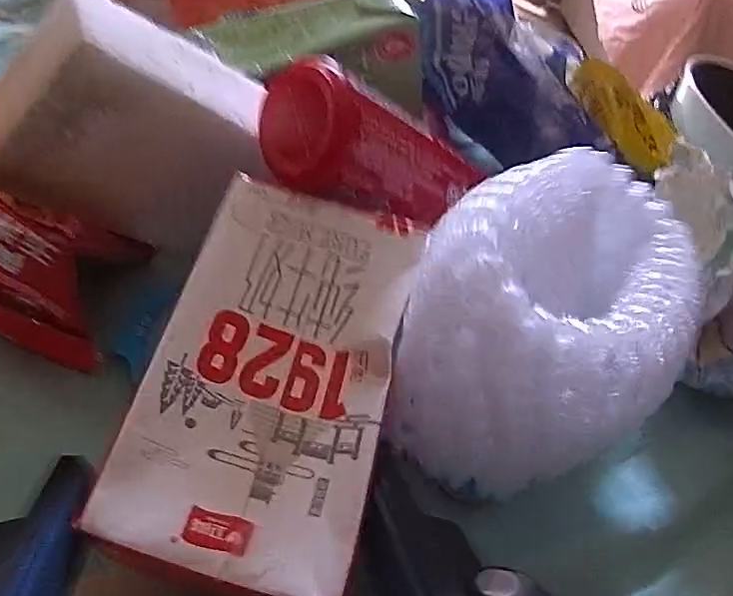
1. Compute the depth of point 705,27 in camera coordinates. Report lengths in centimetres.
100.3 centimetres.
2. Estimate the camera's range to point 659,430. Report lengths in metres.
Approximately 0.167 metres.
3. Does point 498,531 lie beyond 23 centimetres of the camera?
No
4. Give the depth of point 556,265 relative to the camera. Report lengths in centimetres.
Around 11.1 centimetres.
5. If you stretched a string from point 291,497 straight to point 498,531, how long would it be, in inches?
Straight line: 2.4 inches.
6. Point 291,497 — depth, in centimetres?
10.0 centimetres, roughly.
